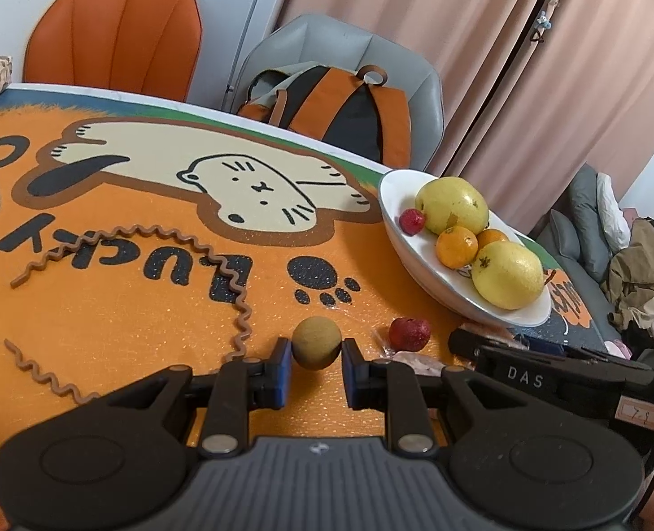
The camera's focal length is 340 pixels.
Any backpack in view? Return a boolean.
True
Distance from camera to the surface at <323, 194> minus distance to the surface at <128, 340>: what is it? Give it in inches.
It's 6.7 inches farther away.
Range to the red bumpy fruit at <410, 334>? Give it in inches.
7.9 inches, roughly.
Give the pixel coordinates of the orange chair.
<115, 36>
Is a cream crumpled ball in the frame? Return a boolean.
False
is the small round tan fruit closer than 4.3 inches to the camera
Return a boolean.
False
